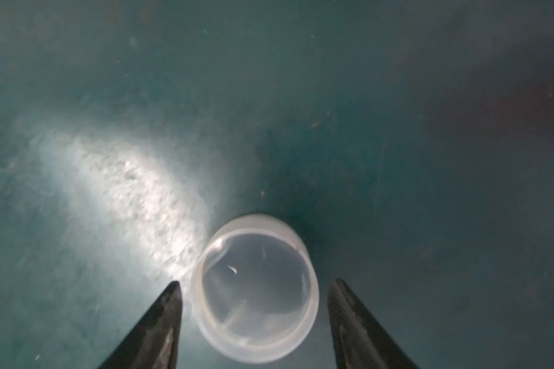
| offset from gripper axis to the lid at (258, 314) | right by 0.1 inches, down by 1.0 inches |
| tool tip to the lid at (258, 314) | 1.1 inches |
